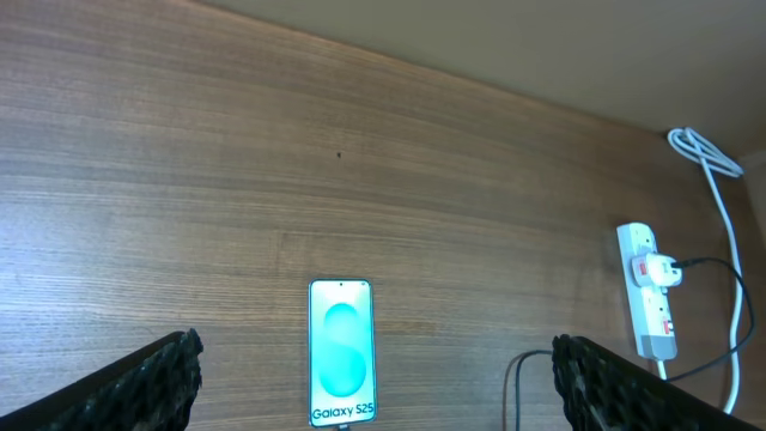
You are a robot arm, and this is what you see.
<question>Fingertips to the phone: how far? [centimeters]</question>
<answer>approximately 33.4 cm</answer>
